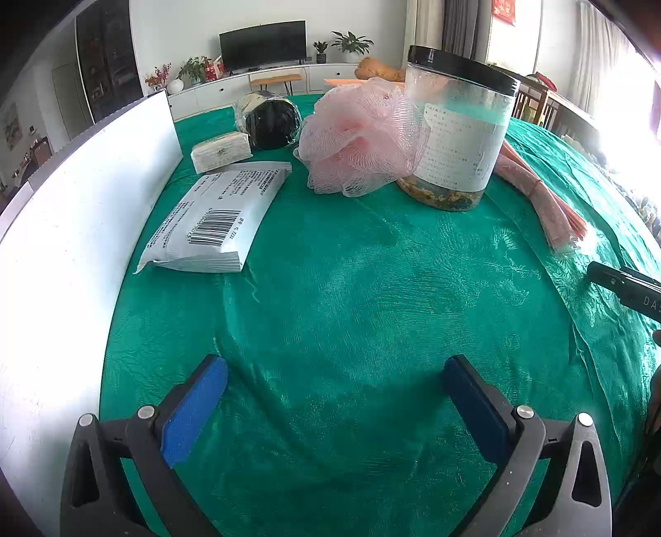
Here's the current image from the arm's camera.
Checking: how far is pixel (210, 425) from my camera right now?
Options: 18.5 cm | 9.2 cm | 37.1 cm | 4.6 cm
9.2 cm
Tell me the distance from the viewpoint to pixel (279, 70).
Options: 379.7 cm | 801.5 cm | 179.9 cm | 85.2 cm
179.9 cm
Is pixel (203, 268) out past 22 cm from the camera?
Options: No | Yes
No
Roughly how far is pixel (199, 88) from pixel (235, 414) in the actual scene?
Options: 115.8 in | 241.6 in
115.8 in
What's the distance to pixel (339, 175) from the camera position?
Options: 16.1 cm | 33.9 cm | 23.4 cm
16.1 cm
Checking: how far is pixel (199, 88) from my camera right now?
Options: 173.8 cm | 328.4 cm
173.8 cm
